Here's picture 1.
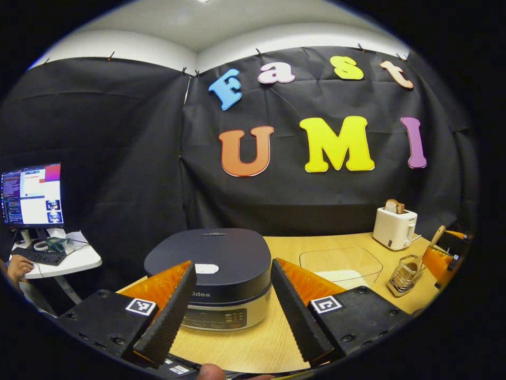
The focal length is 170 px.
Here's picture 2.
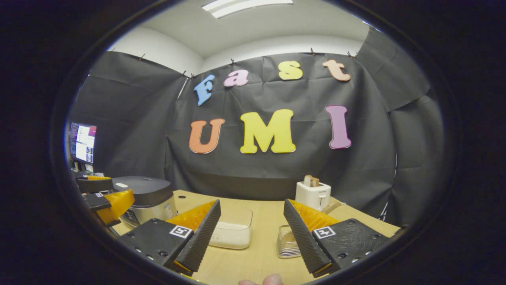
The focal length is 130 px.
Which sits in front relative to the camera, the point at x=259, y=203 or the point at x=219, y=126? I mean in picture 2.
The point at x=259, y=203

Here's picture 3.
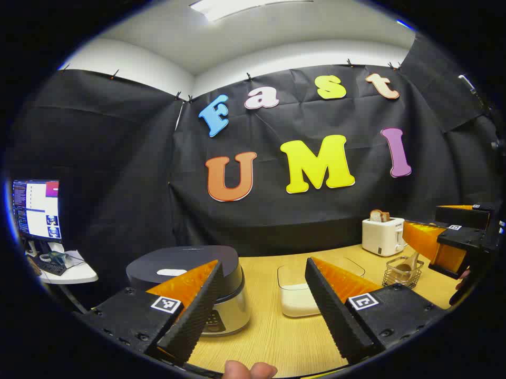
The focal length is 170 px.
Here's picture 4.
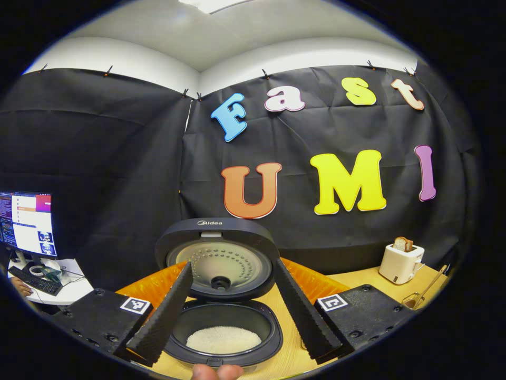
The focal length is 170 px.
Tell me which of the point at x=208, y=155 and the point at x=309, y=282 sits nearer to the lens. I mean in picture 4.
The point at x=309, y=282

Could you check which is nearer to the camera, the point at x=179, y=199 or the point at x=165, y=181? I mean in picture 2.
The point at x=165, y=181

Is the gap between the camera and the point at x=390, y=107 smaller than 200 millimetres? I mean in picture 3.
No

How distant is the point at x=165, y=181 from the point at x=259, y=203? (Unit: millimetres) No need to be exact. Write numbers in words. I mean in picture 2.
Five hundred sixty-four millimetres

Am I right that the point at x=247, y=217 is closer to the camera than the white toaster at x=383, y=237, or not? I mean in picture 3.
No

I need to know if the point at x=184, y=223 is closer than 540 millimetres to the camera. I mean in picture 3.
No

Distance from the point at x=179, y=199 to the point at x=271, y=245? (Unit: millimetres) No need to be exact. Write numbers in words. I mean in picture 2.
Six hundred seventy-four millimetres

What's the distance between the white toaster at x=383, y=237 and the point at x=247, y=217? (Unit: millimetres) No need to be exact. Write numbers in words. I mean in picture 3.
Six hundred nine millimetres

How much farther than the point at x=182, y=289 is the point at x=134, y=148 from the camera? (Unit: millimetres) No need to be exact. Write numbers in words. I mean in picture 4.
Five hundred ninety-one millimetres

